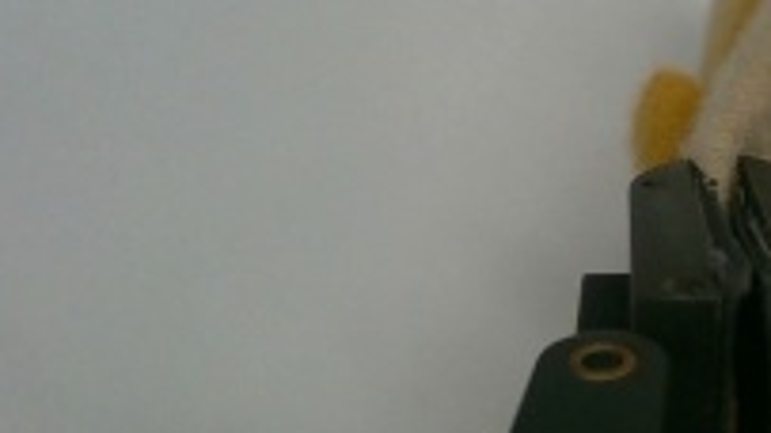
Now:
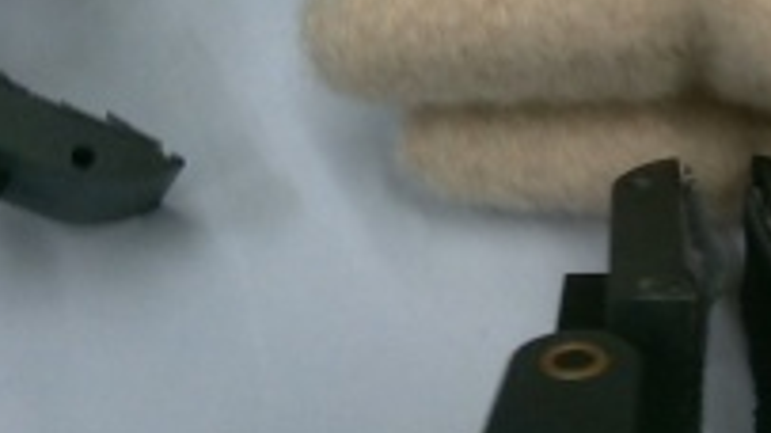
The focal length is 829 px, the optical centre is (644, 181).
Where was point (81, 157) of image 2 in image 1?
moved
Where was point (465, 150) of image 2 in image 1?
out of view
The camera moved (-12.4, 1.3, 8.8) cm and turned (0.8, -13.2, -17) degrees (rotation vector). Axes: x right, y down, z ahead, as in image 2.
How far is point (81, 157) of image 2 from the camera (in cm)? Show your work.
Match in image 1: it moved, so can't triangulate
Depth: about 10.9 cm
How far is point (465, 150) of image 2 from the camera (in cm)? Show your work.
Match in image 1: out of view, so can't triangulate
Depth: about 10.1 cm
